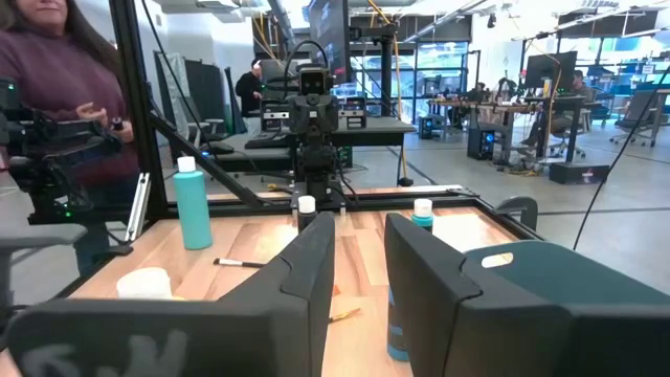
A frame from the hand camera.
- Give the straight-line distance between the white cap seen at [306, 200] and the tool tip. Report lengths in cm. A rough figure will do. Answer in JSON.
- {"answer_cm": 44}
